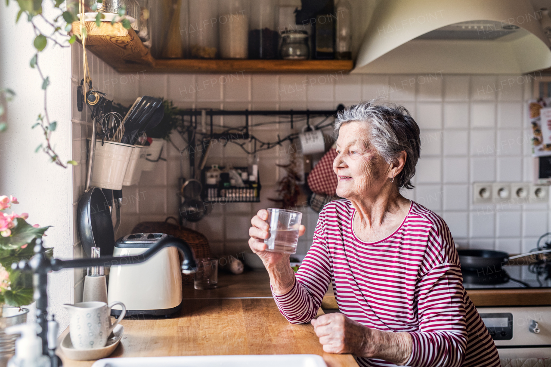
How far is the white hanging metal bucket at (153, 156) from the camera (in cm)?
185.4
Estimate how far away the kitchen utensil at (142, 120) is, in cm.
141.9
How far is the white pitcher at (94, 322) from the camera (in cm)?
95.2
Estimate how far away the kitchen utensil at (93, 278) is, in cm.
118.5
